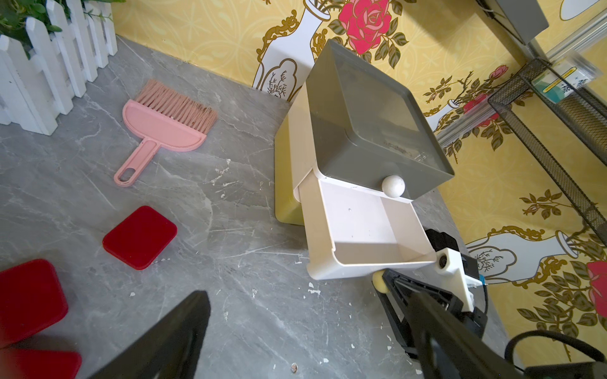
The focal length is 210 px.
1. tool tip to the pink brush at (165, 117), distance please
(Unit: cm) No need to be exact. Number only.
38
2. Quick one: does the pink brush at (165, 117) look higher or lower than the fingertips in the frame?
higher
